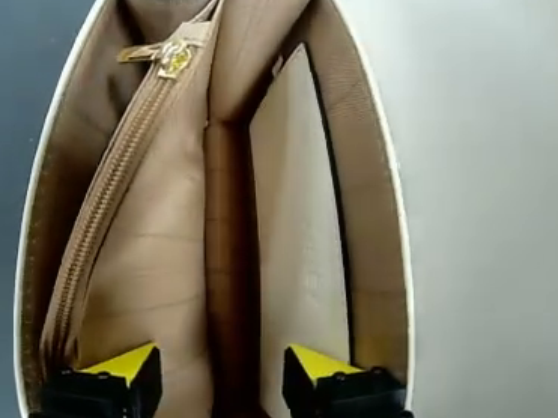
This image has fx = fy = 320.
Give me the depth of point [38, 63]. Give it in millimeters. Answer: Point [38, 63] sits about 133 mm away.
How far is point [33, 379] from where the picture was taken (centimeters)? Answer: I'd say 5.8 cm.
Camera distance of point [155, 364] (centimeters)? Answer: Estimated at 9.2 cm.
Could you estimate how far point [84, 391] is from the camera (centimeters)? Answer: Its depth is about 5.7 cm.
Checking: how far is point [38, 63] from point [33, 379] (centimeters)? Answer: It's about 17.2 cm.
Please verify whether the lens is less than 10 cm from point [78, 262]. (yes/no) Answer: yes
